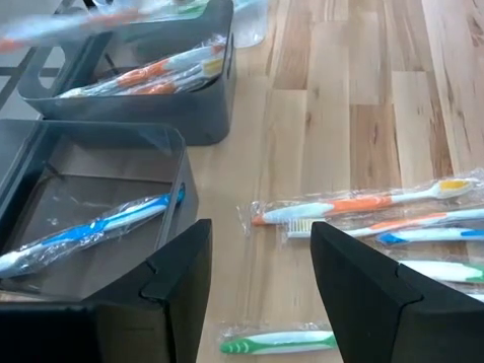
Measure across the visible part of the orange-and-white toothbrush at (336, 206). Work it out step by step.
Real size ≈ 19.1 cm
Opposite edges: (251, 221), (473, 184)
Size in the image = √((473 − 251)² + (221 − 184)²) = 225 px
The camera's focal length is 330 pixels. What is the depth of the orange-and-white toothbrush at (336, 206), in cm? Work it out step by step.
Depth = focal length × real size / size in the image = 330 × 19.1 / 225 = 28.0 cm
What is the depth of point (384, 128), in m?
0.322
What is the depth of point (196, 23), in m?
0.360
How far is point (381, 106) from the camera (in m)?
0.335
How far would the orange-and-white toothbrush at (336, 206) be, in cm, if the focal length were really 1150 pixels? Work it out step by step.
Depth = focal length × real size / size in the image = 1150 × 19.1 / 225 = 97.6 cm
